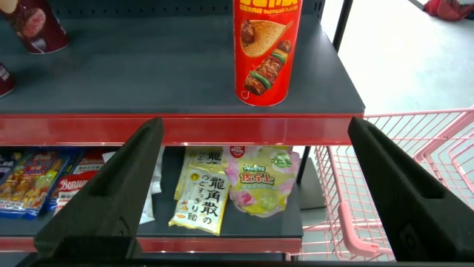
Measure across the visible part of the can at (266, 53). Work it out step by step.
Actual size ~ 6.1 cm
Edges: (234, 53), (294, 53)
Apparent size = 294 - 234 = 60 px
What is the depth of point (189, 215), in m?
0.608
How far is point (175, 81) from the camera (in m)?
0.332
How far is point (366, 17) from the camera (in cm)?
263.9
